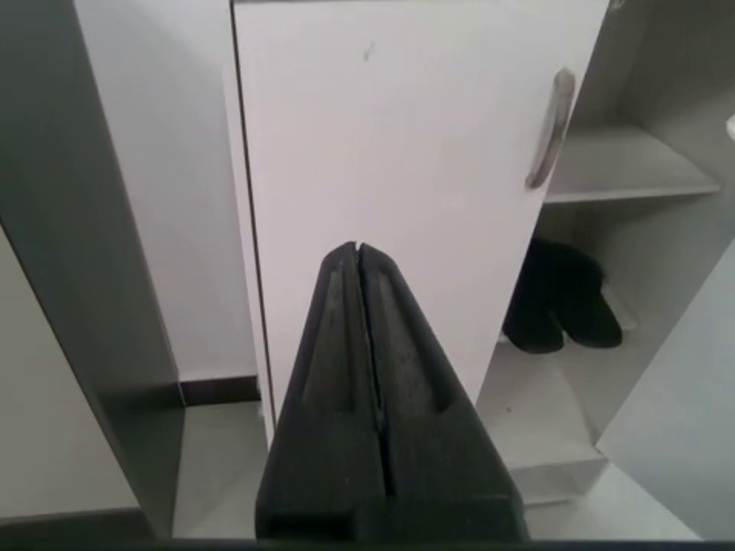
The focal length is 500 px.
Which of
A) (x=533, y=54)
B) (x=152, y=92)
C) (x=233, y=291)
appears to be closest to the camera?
(x=533, y=54)

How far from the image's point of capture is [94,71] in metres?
0.500

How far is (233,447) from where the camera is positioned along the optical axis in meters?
0.784

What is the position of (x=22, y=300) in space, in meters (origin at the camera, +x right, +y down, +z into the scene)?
(-0.272, 0.020, 0.370)

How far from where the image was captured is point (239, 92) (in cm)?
35.7

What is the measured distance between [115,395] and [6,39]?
0.340 m

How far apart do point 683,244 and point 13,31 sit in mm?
646

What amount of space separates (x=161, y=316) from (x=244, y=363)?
0.521 ft

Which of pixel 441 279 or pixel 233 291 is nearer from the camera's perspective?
pixel 441 279

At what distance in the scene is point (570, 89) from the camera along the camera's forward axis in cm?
39.4

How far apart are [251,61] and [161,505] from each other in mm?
575

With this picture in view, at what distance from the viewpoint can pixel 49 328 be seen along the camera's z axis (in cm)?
38.9

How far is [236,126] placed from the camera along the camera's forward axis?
37.1 centimetres

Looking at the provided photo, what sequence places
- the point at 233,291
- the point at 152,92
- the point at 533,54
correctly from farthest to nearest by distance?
1. the point at 233,291
2. the point at 152,92
3. the point at 533,54

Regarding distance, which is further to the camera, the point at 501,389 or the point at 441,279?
the point at 501,389

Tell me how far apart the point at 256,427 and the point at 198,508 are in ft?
0.508

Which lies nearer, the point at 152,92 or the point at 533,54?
the point at 533,54

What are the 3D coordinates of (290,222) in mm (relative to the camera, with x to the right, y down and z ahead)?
(-67, -45, 427)

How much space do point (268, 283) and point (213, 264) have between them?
0.812 ft

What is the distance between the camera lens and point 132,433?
1.804 feet

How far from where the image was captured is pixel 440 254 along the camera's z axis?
0.475 m

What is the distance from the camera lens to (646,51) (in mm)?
599

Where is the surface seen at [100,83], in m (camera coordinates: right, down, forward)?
(-0.284, -0.204, 0.509)
